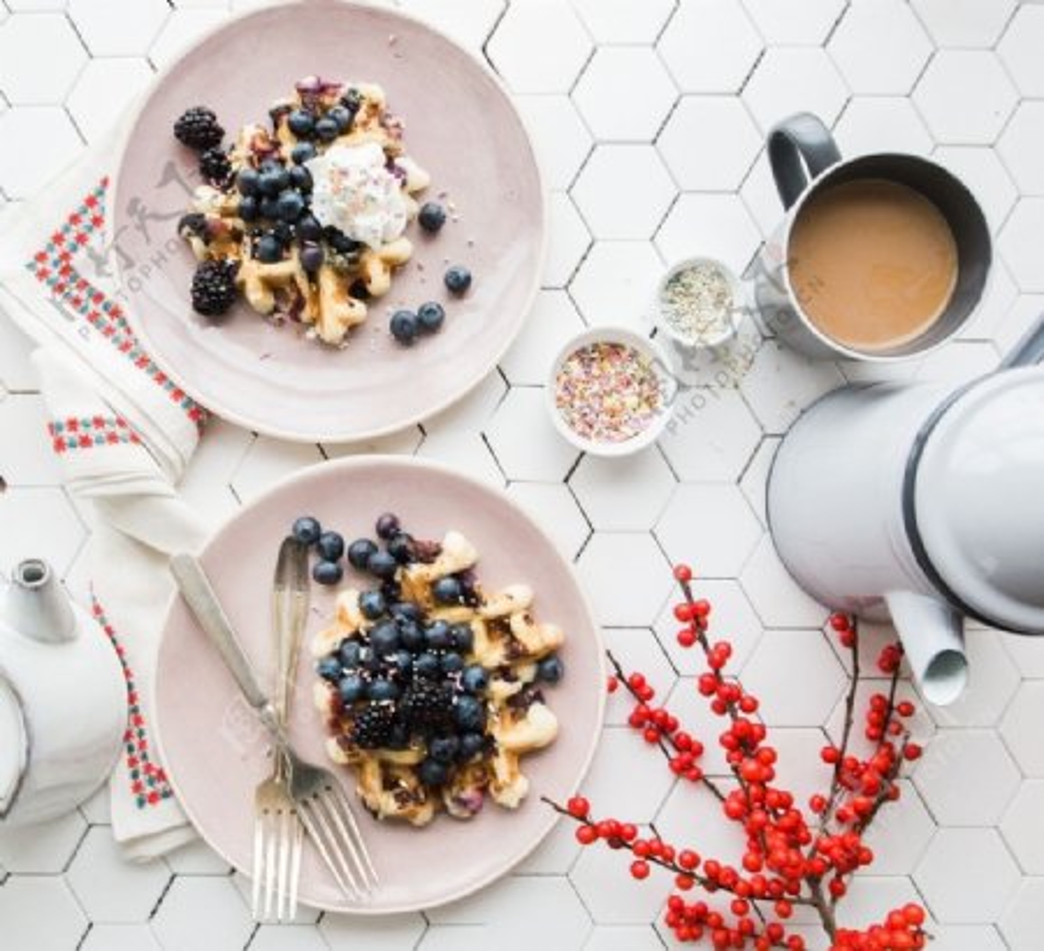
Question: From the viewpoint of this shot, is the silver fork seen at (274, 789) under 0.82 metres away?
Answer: nope

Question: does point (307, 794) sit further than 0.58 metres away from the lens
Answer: yep

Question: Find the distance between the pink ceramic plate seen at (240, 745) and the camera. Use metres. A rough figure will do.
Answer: 1.13 metres

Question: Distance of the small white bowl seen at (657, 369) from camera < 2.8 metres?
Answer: yep

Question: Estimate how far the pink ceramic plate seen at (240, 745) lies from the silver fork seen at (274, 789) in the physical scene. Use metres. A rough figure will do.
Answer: 0.03 metres

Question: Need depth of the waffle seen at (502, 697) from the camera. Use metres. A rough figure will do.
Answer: 1.12 metres

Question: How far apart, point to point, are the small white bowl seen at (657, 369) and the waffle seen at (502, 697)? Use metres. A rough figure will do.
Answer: 0.18 metres

